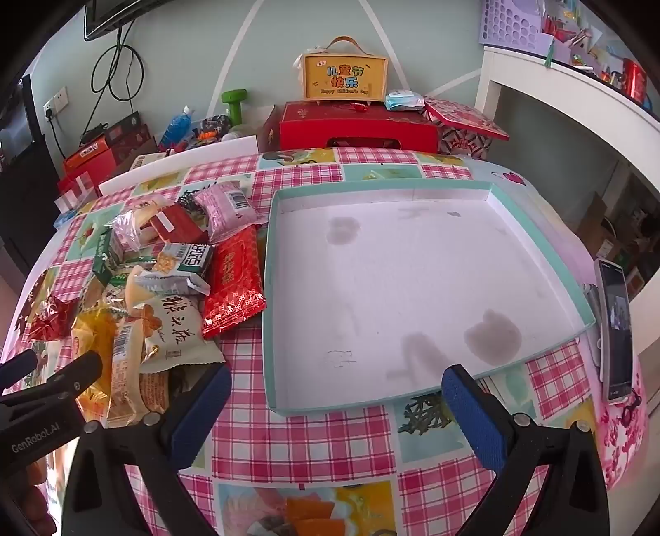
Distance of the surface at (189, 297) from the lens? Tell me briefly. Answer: Maybe 19.2 cm.
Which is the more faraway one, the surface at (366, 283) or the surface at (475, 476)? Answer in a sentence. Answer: The surface at (366, 283) is the farther one.
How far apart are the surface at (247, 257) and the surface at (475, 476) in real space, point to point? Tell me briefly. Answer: 24.4 cm or so.
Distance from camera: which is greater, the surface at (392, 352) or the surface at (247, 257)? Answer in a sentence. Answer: That would be the surface at (247, 257).
